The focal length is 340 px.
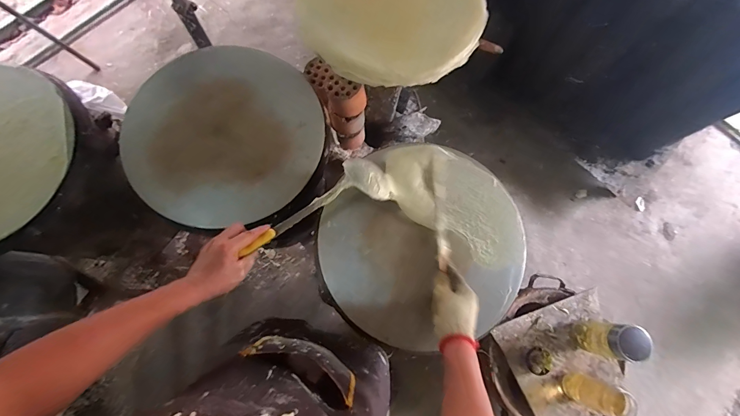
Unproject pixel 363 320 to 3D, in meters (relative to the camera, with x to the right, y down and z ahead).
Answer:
(-0.013, 0.206, 0.620)

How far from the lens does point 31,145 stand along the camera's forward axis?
26.11 inches

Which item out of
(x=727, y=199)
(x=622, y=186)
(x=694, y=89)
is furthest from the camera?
(x=727, y=199)

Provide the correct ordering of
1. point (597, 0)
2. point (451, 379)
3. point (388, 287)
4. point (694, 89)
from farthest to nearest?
point (694, 89) → point (597, 0) → point (388, 287) → point (451, 379)

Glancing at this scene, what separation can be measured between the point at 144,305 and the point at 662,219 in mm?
1962

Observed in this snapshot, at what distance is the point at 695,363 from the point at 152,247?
2.125 metres

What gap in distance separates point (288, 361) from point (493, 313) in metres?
0.377

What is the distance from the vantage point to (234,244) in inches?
19.25

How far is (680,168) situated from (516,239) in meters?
1.566

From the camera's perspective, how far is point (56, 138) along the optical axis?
64.9cm

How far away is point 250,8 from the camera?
1.753 meters

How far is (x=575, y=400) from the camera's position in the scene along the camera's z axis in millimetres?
880

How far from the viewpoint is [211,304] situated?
1.421m

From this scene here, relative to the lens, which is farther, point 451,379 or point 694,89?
point 694,89

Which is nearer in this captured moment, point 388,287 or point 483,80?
point 388,287

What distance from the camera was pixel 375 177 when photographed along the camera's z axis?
579 mm

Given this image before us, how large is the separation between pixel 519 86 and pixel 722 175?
1157mm

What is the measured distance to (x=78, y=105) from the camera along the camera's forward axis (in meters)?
0.679

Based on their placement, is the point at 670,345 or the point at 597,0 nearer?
the point at 597,0

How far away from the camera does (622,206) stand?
5.024 ft

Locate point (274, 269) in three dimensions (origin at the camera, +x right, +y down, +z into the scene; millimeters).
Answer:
(-403, 259, 1424)

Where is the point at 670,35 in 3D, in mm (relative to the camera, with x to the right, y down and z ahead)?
(880, -506, 991)

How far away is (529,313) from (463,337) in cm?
54.7
